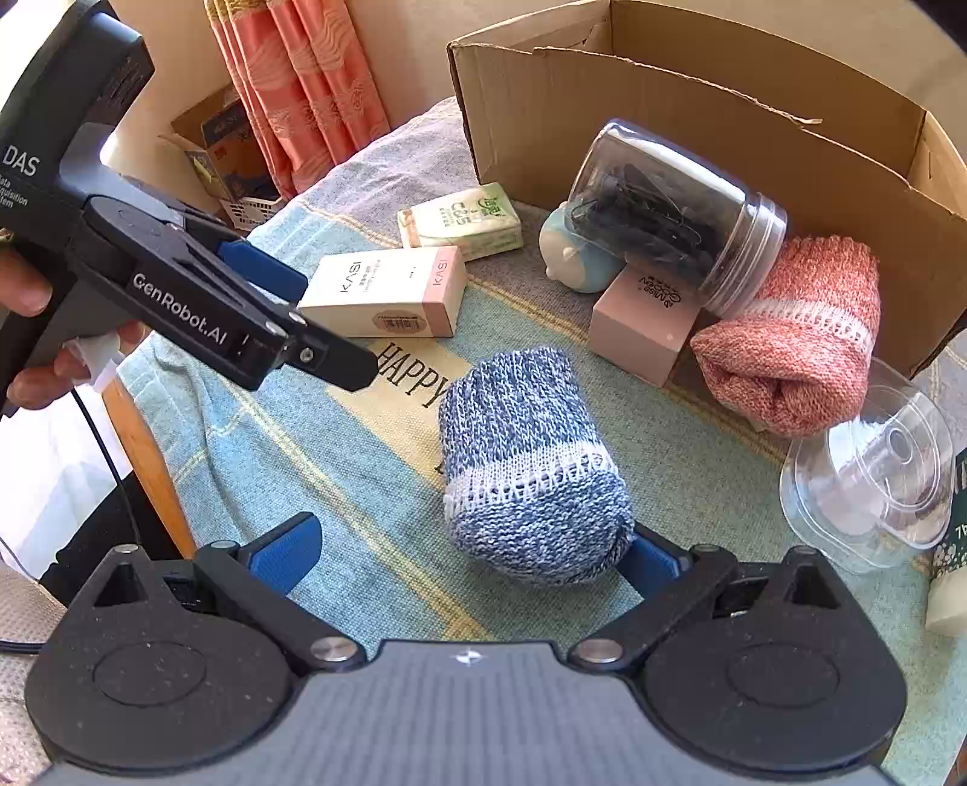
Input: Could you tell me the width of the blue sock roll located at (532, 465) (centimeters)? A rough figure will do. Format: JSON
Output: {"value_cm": 5}
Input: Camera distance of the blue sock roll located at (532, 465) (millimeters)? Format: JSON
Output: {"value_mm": 128}
